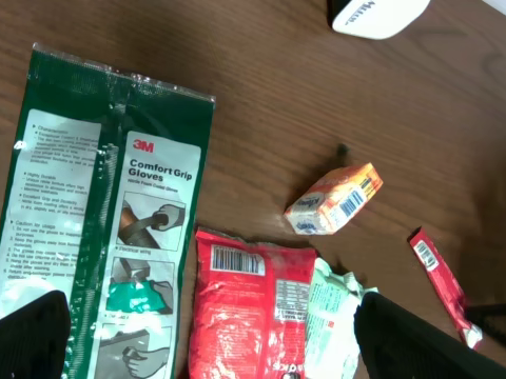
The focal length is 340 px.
Input: Compared with the green glove pack, which side edge of the frame is the red stick packet @ <447, 288> closer to, right or left? Return JSON.
Output: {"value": "right"}
Input: If the arm picks up objects in order from the right of the image to the left, which does it grab first, the green glove pack or the red stick packet @ <447, 288>? Return JSON.
Output: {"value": "the red stick packet"}
Input: Sliding the small orange box @ <339, 194> straight sideways out of the frame, which way is the shorter trip, right or left? Return JSON.
Output: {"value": "right"}
Input: If a background remover erased everything farther away than the nearer of the red stick packet @ <447, 288> and the green glove pack, would the red stick packet @ <447, 288> be erased? Return JSON.
Output: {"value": "yes"}
